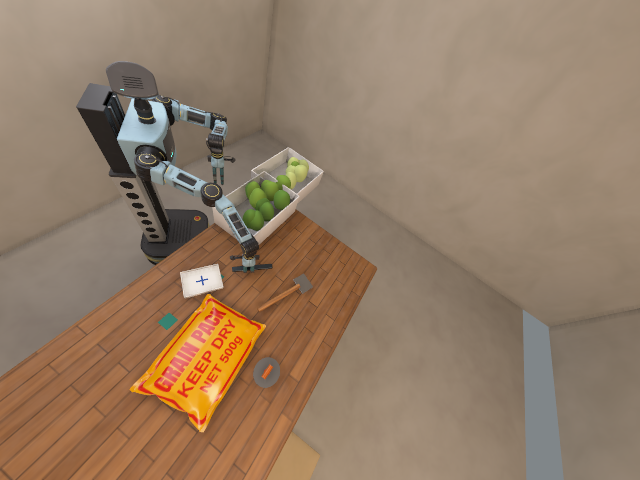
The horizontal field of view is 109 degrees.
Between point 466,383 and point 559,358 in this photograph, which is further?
point 559,358

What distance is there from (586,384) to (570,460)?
0.667 m

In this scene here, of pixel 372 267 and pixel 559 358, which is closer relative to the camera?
pixel 372 267

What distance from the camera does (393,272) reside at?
249.7 cm

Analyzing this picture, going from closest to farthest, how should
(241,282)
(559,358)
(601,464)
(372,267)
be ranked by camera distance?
(241,282) < (372,267) < (601,464) < (559,358)

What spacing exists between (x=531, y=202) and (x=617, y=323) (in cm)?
151.0

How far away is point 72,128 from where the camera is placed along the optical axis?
147.5 cm

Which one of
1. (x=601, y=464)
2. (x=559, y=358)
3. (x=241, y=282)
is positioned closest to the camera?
(x=241, y=282)

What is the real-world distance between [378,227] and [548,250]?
1.646 metres

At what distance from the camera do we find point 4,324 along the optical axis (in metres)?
1.390

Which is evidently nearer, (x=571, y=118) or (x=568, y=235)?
(x=571, y=118)

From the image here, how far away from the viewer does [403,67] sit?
193.0 cm

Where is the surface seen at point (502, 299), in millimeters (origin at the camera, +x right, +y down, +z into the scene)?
(2229, 727, 2769)

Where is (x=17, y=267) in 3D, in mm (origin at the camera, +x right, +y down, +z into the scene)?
(-2077, 189, 1556)

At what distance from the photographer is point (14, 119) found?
4.094ft

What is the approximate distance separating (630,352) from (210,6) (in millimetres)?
4507

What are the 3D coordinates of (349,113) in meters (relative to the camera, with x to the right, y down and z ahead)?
(0.313, -1.342, 2.406)

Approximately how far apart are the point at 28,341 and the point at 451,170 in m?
3.443

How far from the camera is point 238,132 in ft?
9.232

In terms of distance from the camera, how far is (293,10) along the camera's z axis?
2090 millimetres

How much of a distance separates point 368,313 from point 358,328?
7.29 inches

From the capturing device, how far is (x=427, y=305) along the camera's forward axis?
94.25 inches

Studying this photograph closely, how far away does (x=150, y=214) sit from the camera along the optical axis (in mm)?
1422
